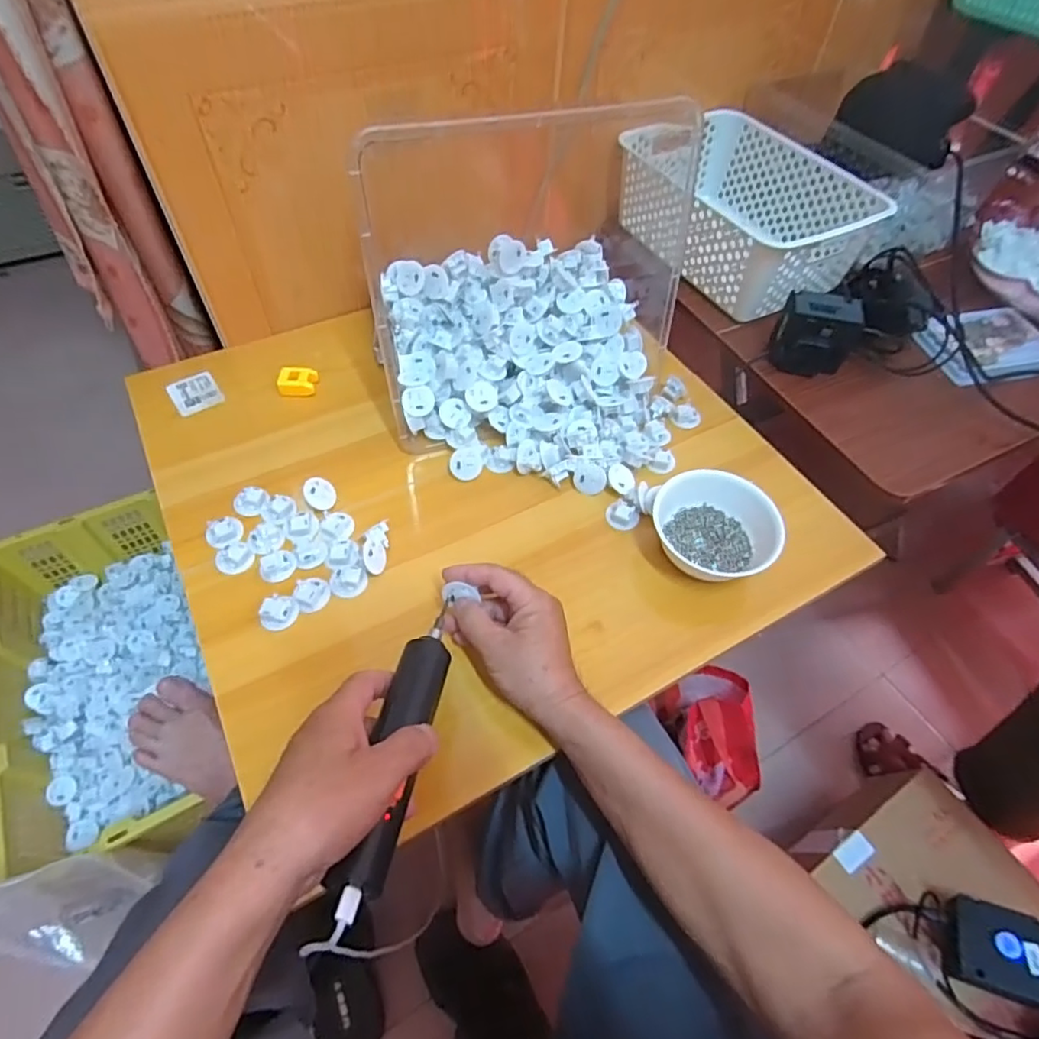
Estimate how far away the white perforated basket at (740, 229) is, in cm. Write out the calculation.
Edge pixels: (626, 130), (825, 291)
Real size: about 33.2 cm
Size in the image = sqrt((825 - 626)^2 + (291 - 130)^2) = 256 px
Focal length: about 600 px
Depth = focal length * real size / size in the image = 600 * 33.2 / 256 = 77.8 cm
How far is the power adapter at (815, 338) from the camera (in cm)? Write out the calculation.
Edge pixels: (771, 334), (863, 334)
Real size: about 10.3 cm
Size in the image = 863 - 771 = 92 px
Depth = focal length * real size / size in the image = 600 * 10.3 / 92 = 67.2 cm
